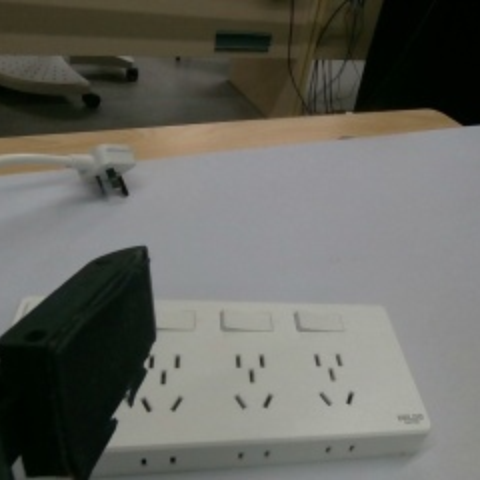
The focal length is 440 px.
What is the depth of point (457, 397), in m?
0.271
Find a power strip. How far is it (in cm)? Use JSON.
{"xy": [277, 385], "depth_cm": 22.4}
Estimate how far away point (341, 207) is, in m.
0.406
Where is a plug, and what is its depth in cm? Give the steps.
Position in the image: (109, 161)
Edges: (76, 161), (127, 170)
Size in pixels = sqrt((127 - 76)^2 + (170 - 161)^2) = 52 px
Physical size ≈ 4.0 cm
Distance = focal length * physical size / size in pixels = 440 * 4.0 / 52 = 33.8 cm
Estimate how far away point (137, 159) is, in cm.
43.2
